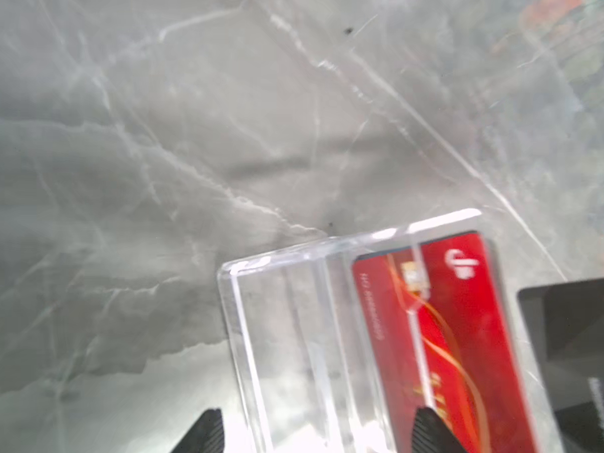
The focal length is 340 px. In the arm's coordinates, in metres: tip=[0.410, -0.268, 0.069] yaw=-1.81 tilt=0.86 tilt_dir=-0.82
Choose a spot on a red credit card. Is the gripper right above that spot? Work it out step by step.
Red credit card: pixel (436, 321)
Going straight down, the gripper lands at: (246, 390)
Gap right in the image: about 0.053 m
Gap up in the image: about 0.026 m
Image right, in the arm's axes = (cos(yaw), sin(yaw)) = (cos(-1.81), sin(-1.81)) = (-0.237, -0.972)
Image up, in the arm's axes = (-sin(yaw), cos(yaw)) = (0.972, -0.237)
Move = gap right * image right + gap up * image up = 0.053 * (-0.237, -0.972) + 0.026 * (0.972, -0.237) = (0.013, -0.058) m
Target = tip + move = (0.410, -0.268) + (0.013, -0.058) = (0.423, -0.326) m
Length of the move = sqrt(0.013^2 + (-0.058)^2) = 0.059 m
Lined up (within 0.02 m)? 0.059 >= 0.02, so no
